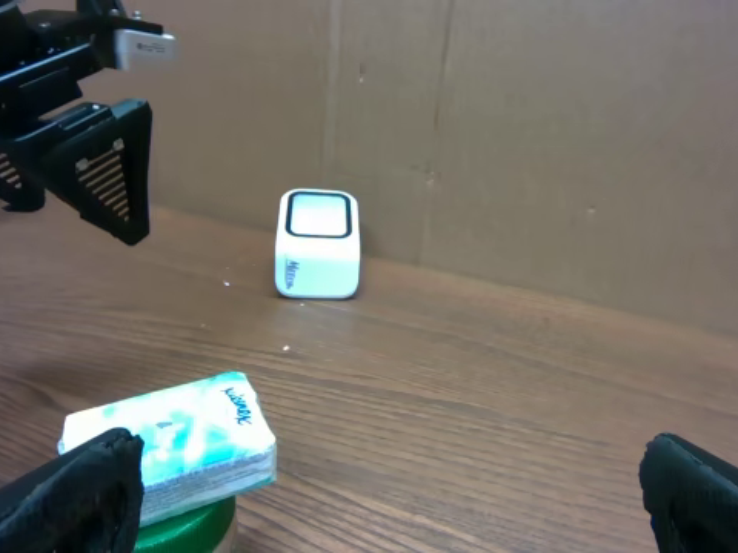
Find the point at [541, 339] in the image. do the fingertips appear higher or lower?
Lower.
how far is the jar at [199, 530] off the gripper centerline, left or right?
7.8 centimetres left.
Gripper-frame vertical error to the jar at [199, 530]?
9.6 centimetres down.
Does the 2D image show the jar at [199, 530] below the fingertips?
Yes.
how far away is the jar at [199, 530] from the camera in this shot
18.8 centimetres.
